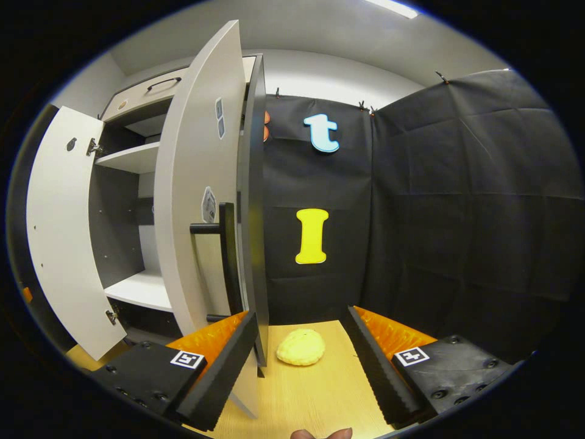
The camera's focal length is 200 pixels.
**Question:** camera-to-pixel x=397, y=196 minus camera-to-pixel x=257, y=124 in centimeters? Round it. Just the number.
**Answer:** 45

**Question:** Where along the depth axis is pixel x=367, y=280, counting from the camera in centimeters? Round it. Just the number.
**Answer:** 107

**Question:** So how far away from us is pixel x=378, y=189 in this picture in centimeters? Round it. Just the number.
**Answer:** 102

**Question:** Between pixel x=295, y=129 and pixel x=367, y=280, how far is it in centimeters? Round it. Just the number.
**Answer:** 108

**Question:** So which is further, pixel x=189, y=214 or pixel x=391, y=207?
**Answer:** pixel x=391, y=207

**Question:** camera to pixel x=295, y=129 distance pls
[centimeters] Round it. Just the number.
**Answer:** 98

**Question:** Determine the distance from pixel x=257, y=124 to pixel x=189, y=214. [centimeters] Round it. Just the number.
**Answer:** 39

